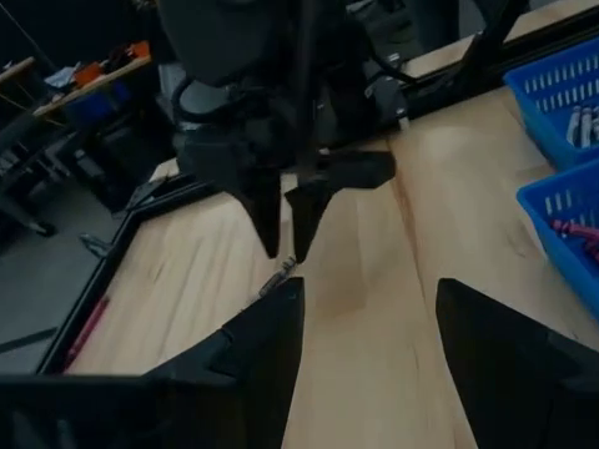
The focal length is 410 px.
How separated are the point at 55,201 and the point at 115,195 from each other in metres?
1.187

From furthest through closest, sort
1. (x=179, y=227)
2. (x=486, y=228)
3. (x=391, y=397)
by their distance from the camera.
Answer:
(x=179, y=227) > (x=486, y=228) > (x=391, y=397)

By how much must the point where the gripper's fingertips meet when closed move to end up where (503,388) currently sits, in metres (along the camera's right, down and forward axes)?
(0.017, 0.010, -0.038)

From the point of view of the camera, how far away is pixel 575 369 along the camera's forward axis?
0.186ft

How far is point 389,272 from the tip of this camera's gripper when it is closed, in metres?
0.241

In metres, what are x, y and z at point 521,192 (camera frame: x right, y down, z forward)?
(0.150, -0.022, 0.259)

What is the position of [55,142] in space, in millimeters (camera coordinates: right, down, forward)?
(-2111, -712, 3719)

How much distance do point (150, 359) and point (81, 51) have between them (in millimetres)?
4093

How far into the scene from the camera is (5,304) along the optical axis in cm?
261.6

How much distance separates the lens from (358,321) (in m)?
0.319

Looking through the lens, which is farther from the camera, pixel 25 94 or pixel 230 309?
pixel 25 94

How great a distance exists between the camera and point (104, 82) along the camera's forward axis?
256.7 centimetres

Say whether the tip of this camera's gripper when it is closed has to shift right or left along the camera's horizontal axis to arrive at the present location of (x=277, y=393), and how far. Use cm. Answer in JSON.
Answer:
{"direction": "left", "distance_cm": 2.5}

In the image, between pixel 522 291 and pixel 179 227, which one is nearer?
pixel 522 291

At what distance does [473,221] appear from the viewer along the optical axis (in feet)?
1.111

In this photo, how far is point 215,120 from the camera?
0.916ft

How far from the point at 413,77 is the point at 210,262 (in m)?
0.349

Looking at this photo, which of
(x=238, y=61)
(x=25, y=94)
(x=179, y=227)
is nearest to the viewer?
(x=238, y=61)

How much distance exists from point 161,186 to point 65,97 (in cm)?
247.7

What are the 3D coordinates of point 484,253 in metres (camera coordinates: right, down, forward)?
(0.148, 0.023, 0.309)

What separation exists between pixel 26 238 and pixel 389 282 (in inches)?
146.22

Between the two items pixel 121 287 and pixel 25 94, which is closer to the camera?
pixel 121 287

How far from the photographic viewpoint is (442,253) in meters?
0.330

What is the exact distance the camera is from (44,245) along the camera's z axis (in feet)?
10.083

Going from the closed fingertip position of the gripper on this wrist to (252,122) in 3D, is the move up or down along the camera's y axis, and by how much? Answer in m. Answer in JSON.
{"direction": "up", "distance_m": 0.086}

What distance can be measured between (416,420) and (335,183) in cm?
16.4

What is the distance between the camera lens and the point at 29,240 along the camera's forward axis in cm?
328.3
